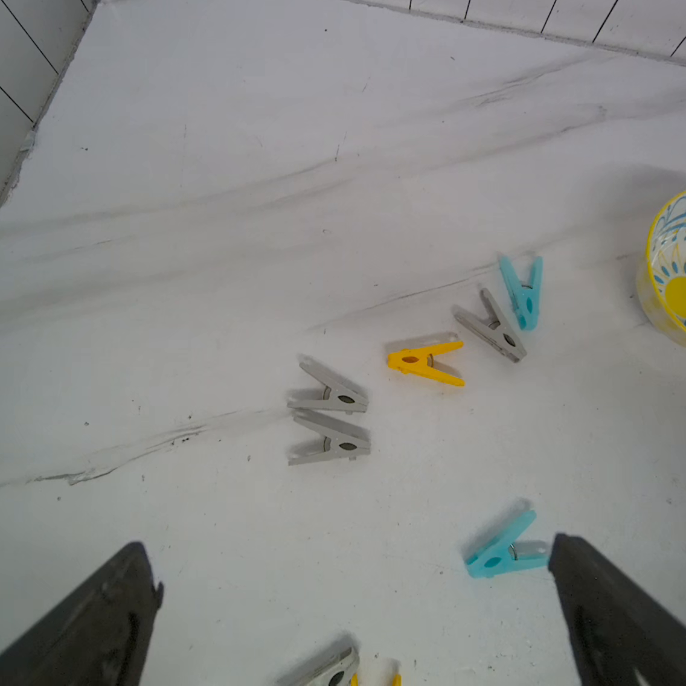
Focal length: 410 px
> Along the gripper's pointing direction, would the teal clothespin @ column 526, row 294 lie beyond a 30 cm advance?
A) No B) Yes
A
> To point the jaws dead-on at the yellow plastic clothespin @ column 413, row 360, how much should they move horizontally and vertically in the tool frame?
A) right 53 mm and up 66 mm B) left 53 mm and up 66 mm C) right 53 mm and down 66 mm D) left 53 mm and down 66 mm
C
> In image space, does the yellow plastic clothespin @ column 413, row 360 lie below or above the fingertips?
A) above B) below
A
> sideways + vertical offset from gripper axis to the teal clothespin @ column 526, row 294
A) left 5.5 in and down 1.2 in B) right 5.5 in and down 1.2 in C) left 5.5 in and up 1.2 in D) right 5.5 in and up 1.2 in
B
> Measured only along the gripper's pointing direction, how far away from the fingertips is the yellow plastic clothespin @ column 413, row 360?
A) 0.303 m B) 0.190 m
B
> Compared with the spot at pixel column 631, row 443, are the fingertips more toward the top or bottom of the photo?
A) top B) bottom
B
